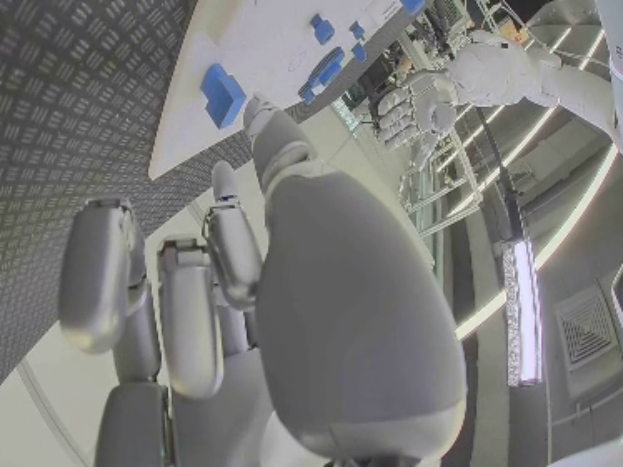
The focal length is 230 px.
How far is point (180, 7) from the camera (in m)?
0.077
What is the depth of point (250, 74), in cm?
16.1
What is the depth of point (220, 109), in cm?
12.0
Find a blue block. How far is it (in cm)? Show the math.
Location: (225, 97)
Opposite edges: (207, 104), (236, 84)
Apparent size = √((236 - 207)² + (104 - 84)²) = 35 px
True size ≈ 1.9 cm
Distance = focal length · true size / apparent size = 230 · 1.9 / 35 = 12.5 cm
